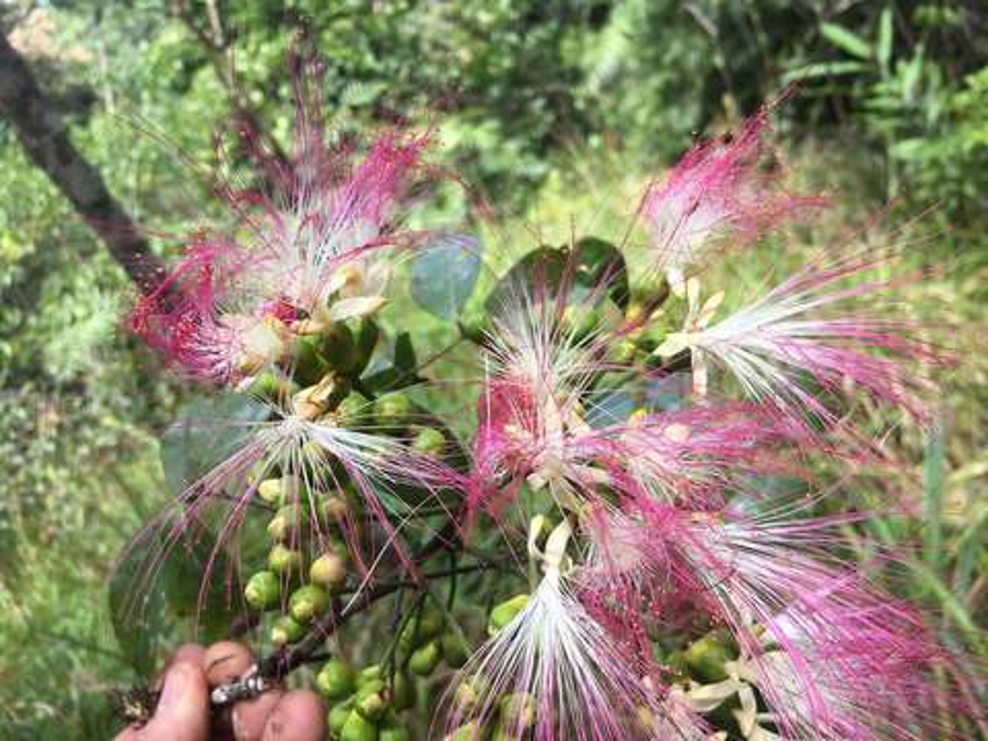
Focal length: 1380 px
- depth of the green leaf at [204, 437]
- Roughly 38.3 cm
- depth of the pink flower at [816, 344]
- Roughly 38.4 cm
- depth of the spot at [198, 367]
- Roughly 36.5 cm
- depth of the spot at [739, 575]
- Roughly 34.7 cm
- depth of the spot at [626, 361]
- Roughly 37.1 cm
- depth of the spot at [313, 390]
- Roughly 35.0 cm
